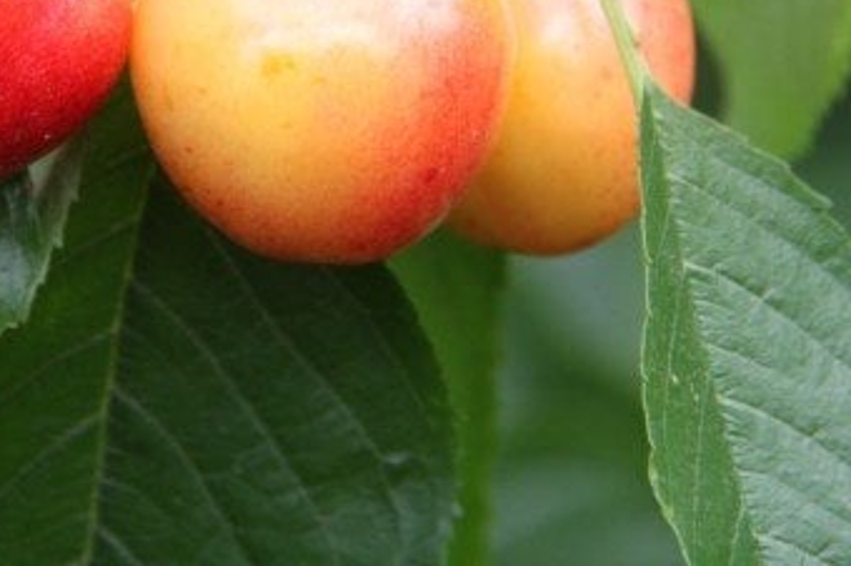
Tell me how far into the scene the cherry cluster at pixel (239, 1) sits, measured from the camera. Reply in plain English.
266 mm, roughly.
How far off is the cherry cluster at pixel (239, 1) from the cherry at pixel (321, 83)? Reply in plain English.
Roughly 8 mm in a straight line.
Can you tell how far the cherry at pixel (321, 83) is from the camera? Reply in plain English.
Estimated at 264 mm.
